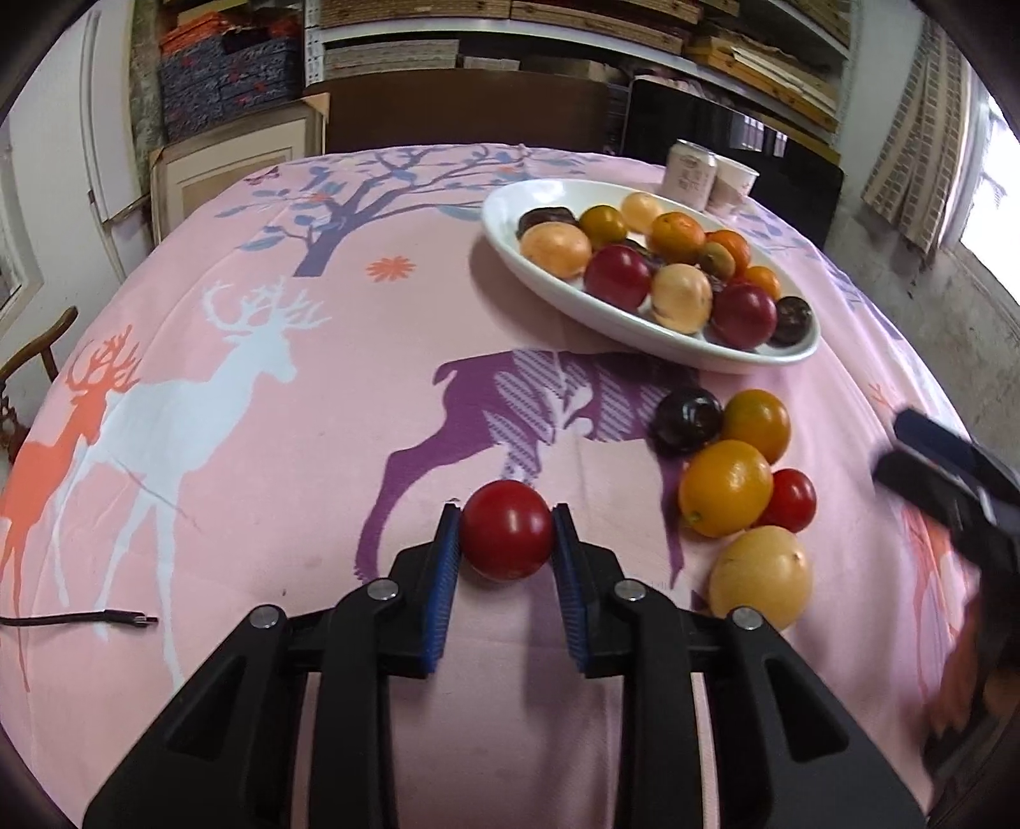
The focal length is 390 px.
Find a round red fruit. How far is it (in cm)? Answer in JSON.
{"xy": [507, 549], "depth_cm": 10.5}
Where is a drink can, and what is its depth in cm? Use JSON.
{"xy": [689, 173], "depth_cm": 37.5}
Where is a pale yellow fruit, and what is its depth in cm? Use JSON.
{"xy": [760, 578], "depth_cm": 9.8}
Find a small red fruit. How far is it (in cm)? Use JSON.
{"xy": [791, 501], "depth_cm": 12.8}
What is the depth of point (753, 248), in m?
0.279
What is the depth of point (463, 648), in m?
0.108
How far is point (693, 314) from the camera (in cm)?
19.0
